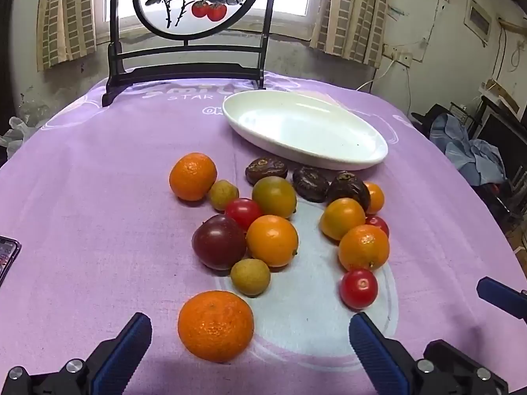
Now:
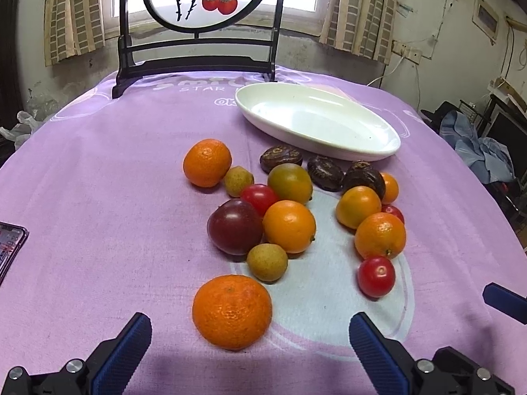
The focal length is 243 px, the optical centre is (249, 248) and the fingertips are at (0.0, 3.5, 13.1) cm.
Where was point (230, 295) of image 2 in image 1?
[212, 312]
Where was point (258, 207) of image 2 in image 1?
[241, 222]
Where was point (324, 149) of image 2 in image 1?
[310, 159]
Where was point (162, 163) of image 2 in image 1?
[149, 175]
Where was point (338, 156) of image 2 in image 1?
[324, 166]
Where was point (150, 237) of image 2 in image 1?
[137, 252]
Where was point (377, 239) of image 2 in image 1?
[359, 252]
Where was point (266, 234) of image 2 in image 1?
[249, 249]
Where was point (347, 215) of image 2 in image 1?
[330, 227]
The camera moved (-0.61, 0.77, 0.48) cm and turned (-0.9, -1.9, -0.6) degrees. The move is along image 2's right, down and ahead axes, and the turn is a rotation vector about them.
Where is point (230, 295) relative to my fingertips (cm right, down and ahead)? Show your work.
Match in image 1: (212, 312)
Lens distortion: too large to triangulate
Depth by eye ≈ 12.1 cm
Right of the camera = (x - centre x) * depth / focal length = (230 - 249) * 12.1 / 243 = -0.9 cm
Down from the camera = (y - centre y) * depth / focal length = (295 - 248) * 12.1 / 243 = 2.3 cm
From the fingertips = (right, down, depth) - fingertips = (-0.9, 2.3, 12.1) - (0.0, 3.5, 13.1) = (-0.9, -1.2, -1.0) cm
Between the fingers? maybe
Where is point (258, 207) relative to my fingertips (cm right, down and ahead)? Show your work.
Match in image 1: (241, 222)
Lens distortion: small
With the camera's turn undone = (241, 222) rotated by (0.9, 1.9, 0.6) degrees = (249, 218)
Parallax in y = 218 - 207 = 11 px
Pixels from centre = 218 - 248 = -30 px
Depth = (focal length * move down - pixels from centre * move ahead) / parallax = (243 * 0.77 - (-30) * 0.48) / 11 = (187.11 - (-14.4)) / 11 = 201.51 / 11 = 18.3 cm
Right of the camera = (x - centre x) * depth / focal length = (258 - 249) * 18.3 / 243 = 0.7 cm
Down from the camera = (y - centre y) * depth / focal length = (207 - 248) * 18.3 / 243 = -3.1 cm
From the fingertips = (right, down, depth) - fingertips = (0.7, -3.1, 18.3) - (0.0, 3.5, 13.1) = (0.7, -6.6, 5.2) cm
Between the fingers? no
